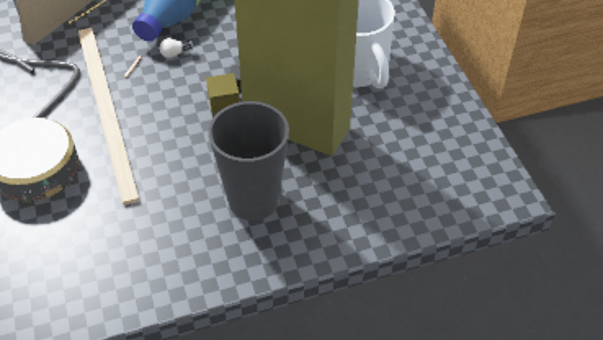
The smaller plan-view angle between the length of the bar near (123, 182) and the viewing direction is 19 degrees.
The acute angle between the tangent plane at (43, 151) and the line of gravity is 90 degrees.
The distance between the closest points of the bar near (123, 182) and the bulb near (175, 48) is 0.066 m.
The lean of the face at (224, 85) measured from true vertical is 89 degrees.
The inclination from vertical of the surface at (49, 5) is 0 degrees.
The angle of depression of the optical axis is 51 degrees.
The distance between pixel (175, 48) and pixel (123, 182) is 0.186 m.
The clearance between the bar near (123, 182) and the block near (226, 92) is 0.096 m.
